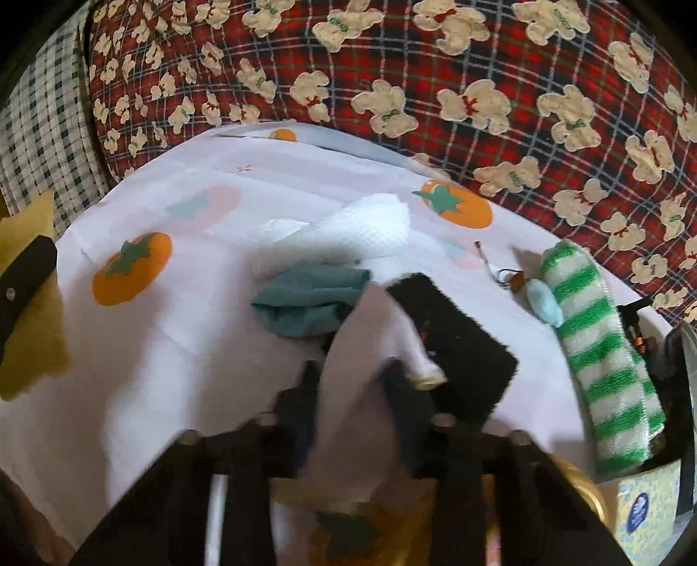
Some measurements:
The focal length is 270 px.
Who's farther from the camera here, the spot at (210, 147) or the spot at (520, 369)? Answer: the spot at (210, 147)
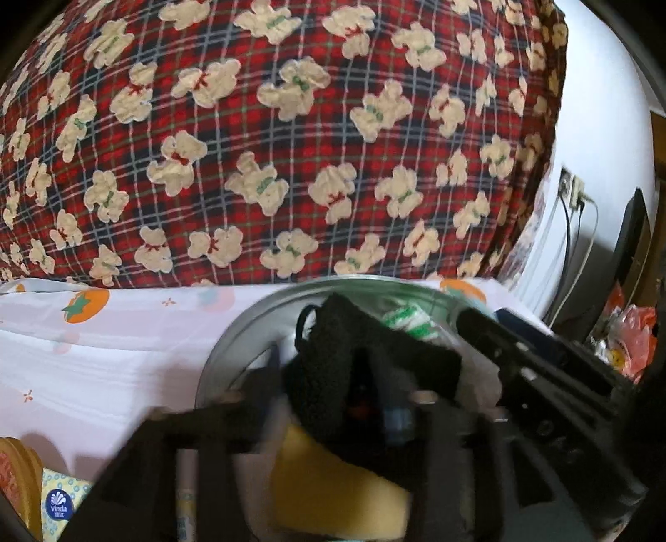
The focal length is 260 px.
Who's farther from the camera here, the spot at (314, 294) or the spot at (394, 227)? Answer: the spot at (394, 227)
